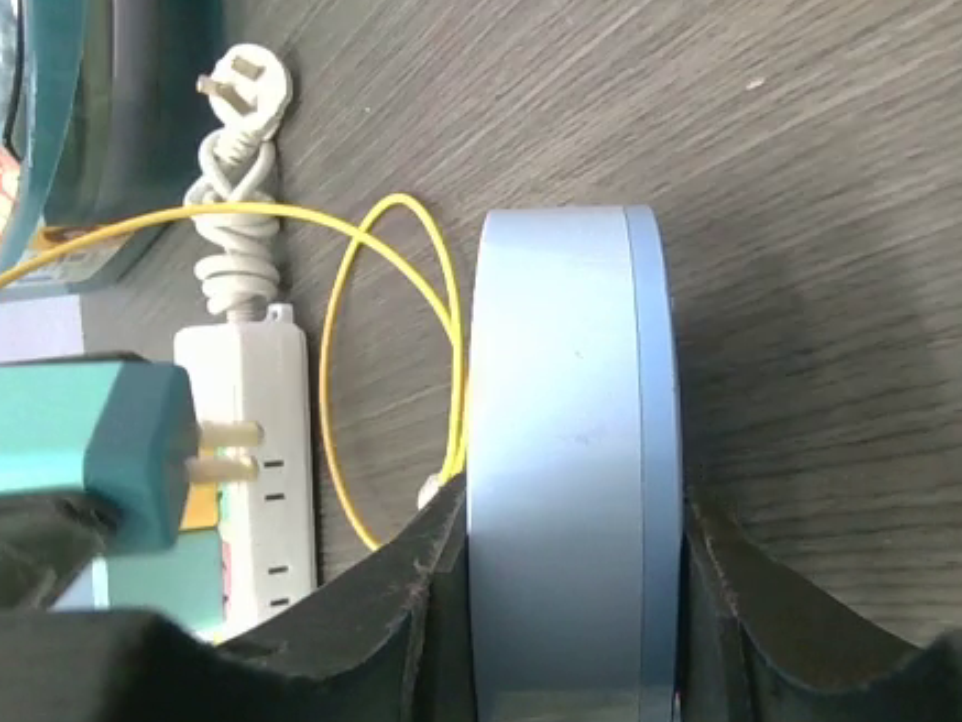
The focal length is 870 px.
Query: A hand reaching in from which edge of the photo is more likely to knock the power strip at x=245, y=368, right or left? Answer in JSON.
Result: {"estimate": "left"}
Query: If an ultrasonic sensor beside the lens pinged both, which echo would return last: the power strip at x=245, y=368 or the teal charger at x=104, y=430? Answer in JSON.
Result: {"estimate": "the power strip"}
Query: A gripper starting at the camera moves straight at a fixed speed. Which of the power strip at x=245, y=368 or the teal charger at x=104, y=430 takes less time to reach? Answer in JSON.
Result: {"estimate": "the teal charger"}
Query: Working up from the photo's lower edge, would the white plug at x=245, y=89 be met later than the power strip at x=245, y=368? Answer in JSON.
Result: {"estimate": "yes"}
